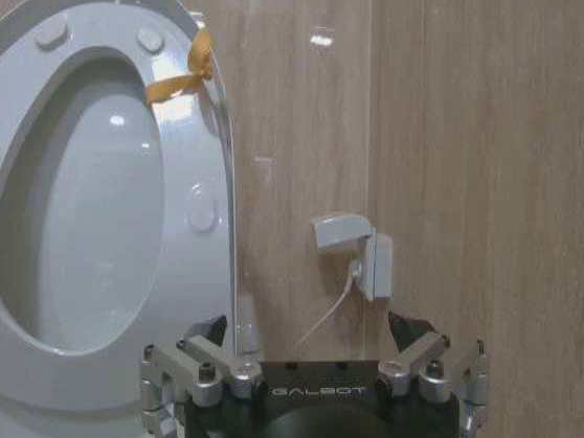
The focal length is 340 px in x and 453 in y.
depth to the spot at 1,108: 43.4 cm
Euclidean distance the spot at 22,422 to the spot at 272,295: 42.3 cm
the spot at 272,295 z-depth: 71.7 cm
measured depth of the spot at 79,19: 47.3 cm
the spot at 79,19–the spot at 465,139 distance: 54.4 cm
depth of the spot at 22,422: 41.1 cm
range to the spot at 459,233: 46.2 cm
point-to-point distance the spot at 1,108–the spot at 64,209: 11.6 cm
